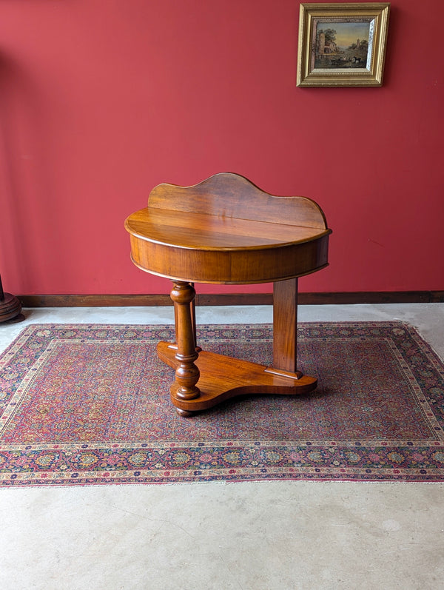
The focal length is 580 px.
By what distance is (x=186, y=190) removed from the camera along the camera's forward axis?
11.0ft

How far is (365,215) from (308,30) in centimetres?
139

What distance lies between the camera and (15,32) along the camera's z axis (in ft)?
13.5

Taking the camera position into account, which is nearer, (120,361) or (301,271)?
(301,271)

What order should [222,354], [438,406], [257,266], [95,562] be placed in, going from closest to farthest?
[95,562]
[257,266]
[438,406]
[222,354]

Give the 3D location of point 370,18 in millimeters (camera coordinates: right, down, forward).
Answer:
(1018, -1895, 4012)

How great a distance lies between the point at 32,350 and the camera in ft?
13.1

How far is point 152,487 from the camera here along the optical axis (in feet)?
8.81

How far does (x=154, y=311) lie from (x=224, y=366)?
127cm

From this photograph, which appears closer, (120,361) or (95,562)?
(95,562)

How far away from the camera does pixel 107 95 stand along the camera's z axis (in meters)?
4.24

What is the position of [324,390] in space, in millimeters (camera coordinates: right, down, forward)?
(610, 568, 3479)

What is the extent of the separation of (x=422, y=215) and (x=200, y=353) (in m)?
2.10

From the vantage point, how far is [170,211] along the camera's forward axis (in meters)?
3.41

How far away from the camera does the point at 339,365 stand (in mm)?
3766

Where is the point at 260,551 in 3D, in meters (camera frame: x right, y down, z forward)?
(0.15, 1.02, 2.32)

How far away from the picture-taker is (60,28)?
161 inches

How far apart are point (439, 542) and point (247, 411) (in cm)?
123

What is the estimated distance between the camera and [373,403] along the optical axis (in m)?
3.32

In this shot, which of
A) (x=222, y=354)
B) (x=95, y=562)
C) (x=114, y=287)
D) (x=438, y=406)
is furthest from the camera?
(x=114, y=287)

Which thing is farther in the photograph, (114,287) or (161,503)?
(114,287)

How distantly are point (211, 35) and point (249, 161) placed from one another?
908 millimetres

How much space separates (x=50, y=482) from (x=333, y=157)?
300cm
